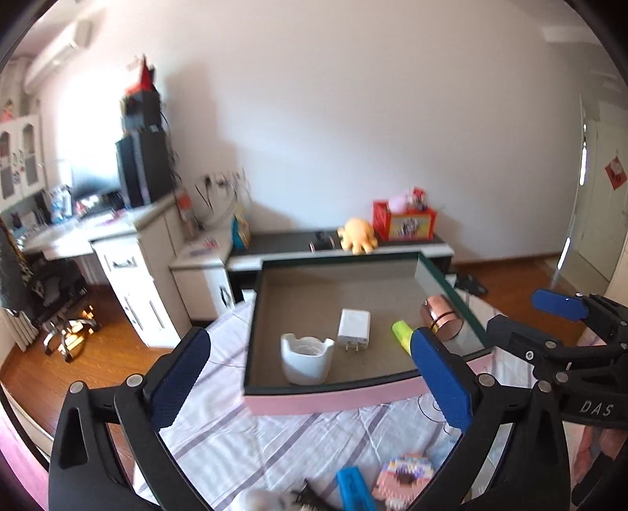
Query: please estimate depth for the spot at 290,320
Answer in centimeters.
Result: ~33.9 cm.
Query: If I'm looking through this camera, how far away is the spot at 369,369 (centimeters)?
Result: ~25.9 cm.
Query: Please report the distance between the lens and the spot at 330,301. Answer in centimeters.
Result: ~37.7 cm.
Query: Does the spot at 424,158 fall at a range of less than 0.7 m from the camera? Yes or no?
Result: No.
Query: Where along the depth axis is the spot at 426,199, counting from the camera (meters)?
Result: ~1.409 m.
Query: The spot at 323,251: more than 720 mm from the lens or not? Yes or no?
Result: Yes.
